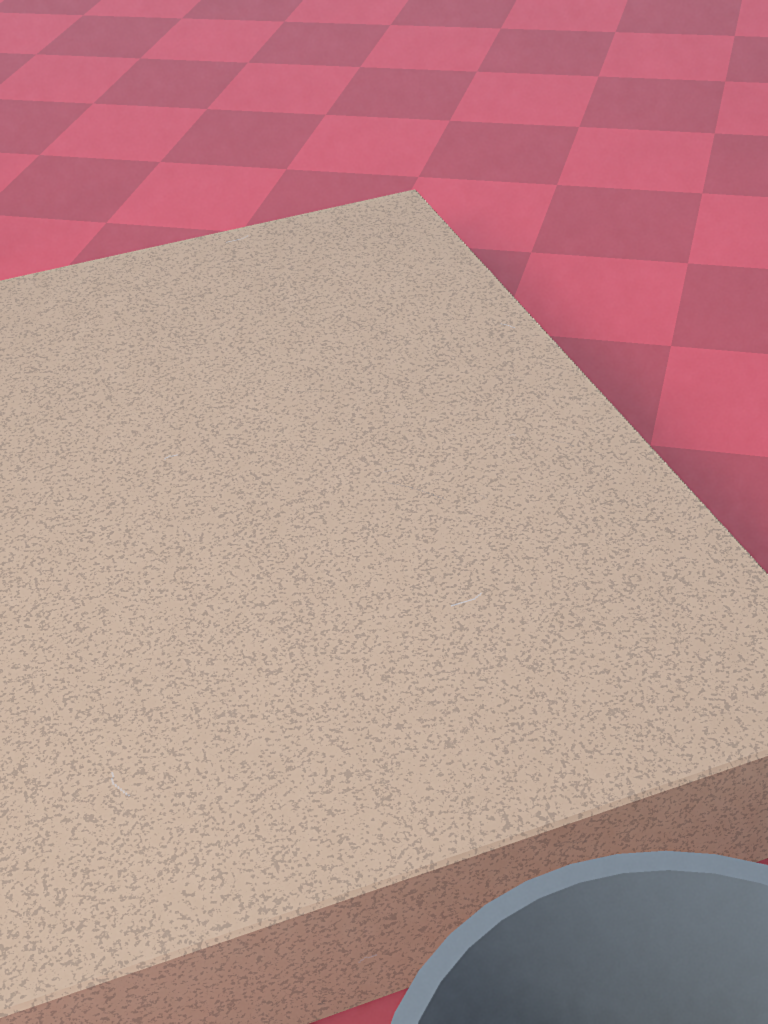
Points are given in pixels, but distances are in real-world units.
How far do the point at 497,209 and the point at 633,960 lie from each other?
1.178 ft

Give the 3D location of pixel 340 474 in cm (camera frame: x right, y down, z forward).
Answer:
(-1.0, -0.9, 33.2)

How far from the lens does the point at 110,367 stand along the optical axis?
37.5cm

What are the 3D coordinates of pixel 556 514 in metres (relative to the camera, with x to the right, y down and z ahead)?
(0.038, 0.001, 0.315)

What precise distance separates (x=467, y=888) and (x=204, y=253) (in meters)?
0.23

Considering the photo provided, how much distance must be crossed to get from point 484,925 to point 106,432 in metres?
0.21

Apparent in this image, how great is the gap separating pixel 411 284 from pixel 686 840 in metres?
0.19

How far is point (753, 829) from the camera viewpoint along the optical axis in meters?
0.27

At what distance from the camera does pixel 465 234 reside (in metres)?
0.49

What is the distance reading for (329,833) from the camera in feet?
0.82

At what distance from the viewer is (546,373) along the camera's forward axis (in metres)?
0.36

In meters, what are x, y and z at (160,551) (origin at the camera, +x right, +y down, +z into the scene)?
(-0.049, 0.009, 0.313)

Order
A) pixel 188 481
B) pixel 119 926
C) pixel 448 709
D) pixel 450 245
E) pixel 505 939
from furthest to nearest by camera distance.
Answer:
pixel 450 245, pixel 188 481, pixel 448 709, pixel 119 926, pixel 505 939

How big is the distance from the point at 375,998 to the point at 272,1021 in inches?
0.77

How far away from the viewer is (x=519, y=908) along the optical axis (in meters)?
0.17

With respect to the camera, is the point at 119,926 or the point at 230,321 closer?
the point at 119,926

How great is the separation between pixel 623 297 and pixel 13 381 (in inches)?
7.58

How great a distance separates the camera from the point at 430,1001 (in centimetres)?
16.6

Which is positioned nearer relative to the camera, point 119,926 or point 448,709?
point 119,926

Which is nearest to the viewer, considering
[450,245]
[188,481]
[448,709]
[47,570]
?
[448,709]

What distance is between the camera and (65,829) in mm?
253

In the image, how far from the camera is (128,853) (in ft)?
0.81

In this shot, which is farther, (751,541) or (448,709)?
(751,541)
